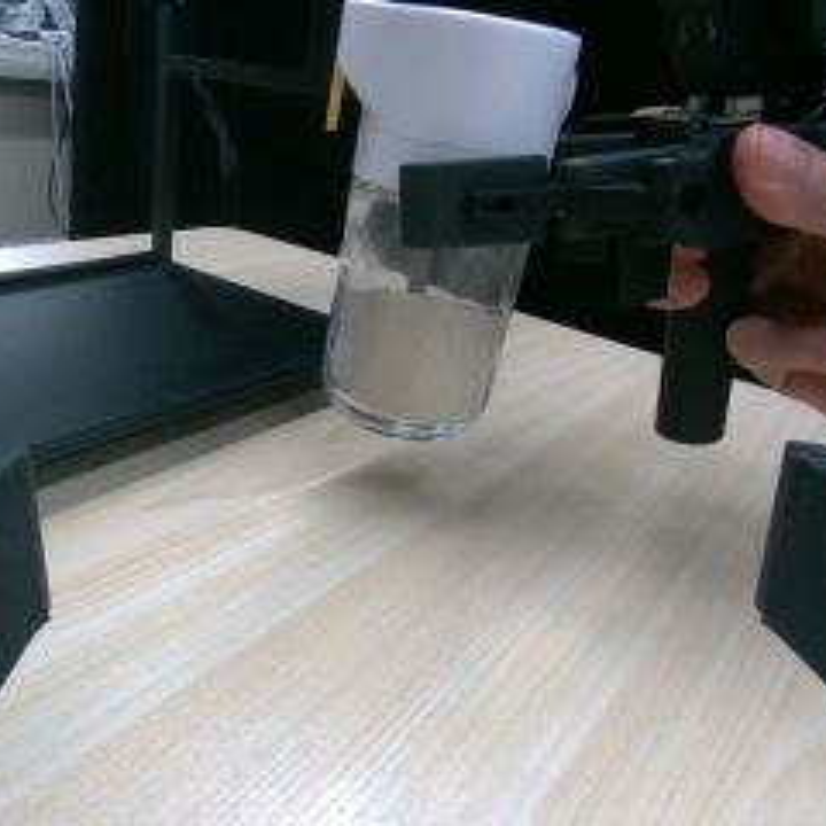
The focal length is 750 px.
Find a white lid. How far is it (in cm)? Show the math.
Location: (459, 77)
Opposite edges: (354, 91), (566, 113)
Apparent size = √((566 - 354)² + (113 - 91)²) = 213 px
True size ≈ 6.1 cm
Depth = focal length · true size / apparent size = 750 · 6.1 / 213 = 21.5 cm
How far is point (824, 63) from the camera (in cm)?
22.0
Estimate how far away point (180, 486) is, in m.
0.26
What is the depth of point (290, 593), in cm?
20.7
